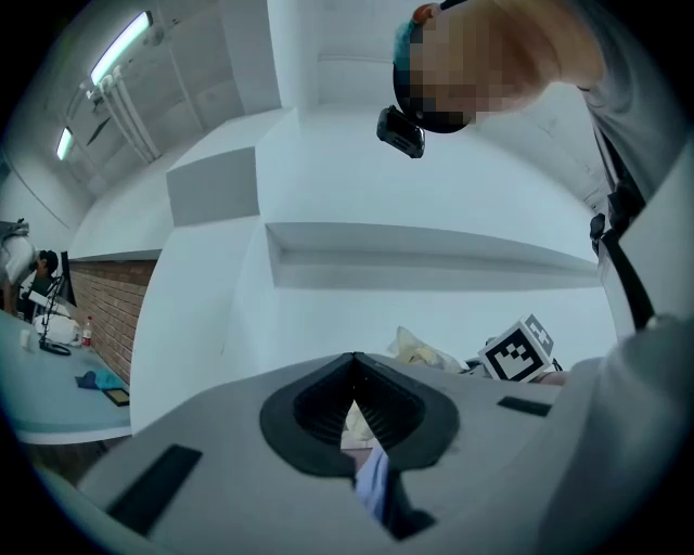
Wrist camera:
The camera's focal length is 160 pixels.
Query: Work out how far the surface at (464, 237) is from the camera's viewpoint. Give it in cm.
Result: 48.3 centimeters
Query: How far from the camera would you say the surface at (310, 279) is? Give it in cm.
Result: 55.0 centimeters
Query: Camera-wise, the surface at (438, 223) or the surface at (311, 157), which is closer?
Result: The surface at (438, 223)
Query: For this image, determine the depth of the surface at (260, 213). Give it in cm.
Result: 42.7 centimeters
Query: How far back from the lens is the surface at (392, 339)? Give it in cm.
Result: 47.8 centimeters
